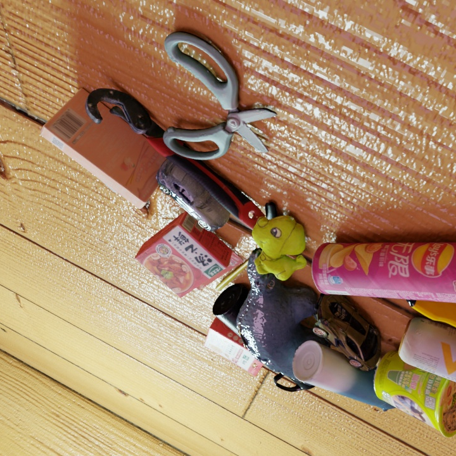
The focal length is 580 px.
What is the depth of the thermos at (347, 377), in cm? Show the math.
Opposite edges: (293, 372), (393, 406)
Real span across the view: about 17.0 cm
Apparent span = sqrt((393 - 293)^2 + (406 - 372)^2) = 106 px
Distance from the camera = focal length * real span / apparent span = 580 * 17.0 / 106 = 93.0 cm
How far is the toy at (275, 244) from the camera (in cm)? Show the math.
Opposite edges: (281, 215), (281, 280)
Real span across the view: about 8.8 cm
Apparent span = 280 - 215 = 65 px
Distance from the camera = focal length * real span / apparent span = 580 * 8.8 / 65 = 78.5 cm
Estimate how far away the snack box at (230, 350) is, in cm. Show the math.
Opposite edges: (207, 332), (262, 365)
Real span across the view: about 12.9 cm
Apparent span = sqrt((262 - 207)^2 + (365 - 332)^2) = 64 px
Distance from the camera = focal length * real span / apparent span = 580 * 12.9 / 64 = 116.9 cm
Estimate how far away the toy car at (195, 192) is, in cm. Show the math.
Opposite edges: (159, 167), (223, 225)
Real span across the view: about 11.7 cm
Apparent span = sqrt((223 - 159)^2 + (225 - 167)^2) = 86 px
Distance from the camera = focal length * real span / apparent span = 580 * 11.7 / 86 = 78.9 cm
